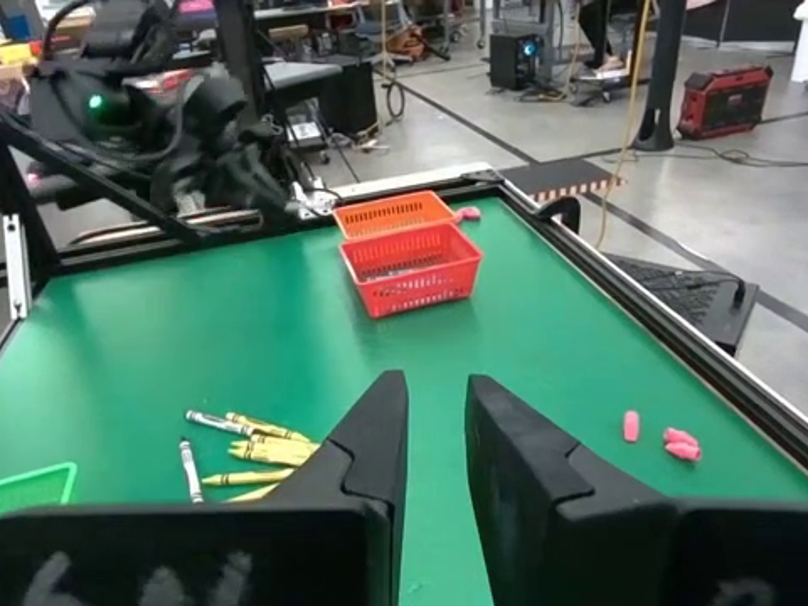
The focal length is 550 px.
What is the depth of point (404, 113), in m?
4.232
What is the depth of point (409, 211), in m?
0.799
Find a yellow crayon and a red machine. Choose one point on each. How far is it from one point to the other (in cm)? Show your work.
Yellow crayon: at (241, 478), depth: about 45.2 cm
Red machine: at (724, 93), depth: about 328.4 cm
Difference in the image plane: about 260.7 cm
Depth difference = 328.4 - 45.2 = 283.2 cm
Distance = sqrt(difference in the image plane^2 + depth difference^2) = sqrt(260.7^2 + 283.2^2) = 384.9 cm
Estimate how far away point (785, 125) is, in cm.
343.7
